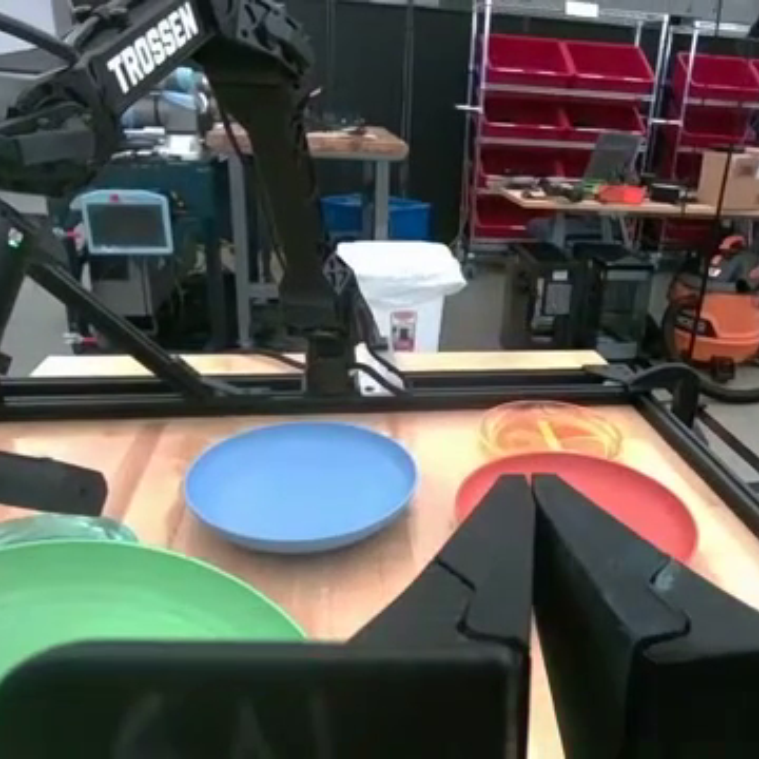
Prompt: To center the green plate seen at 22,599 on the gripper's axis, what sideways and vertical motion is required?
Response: Aligning the claw with the green plate seen at 22,599 in gripper coordinates takes 9.1 inches to the left and 6.6 inches down.

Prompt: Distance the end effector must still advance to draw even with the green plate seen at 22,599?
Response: That'd be 7.2 inches.

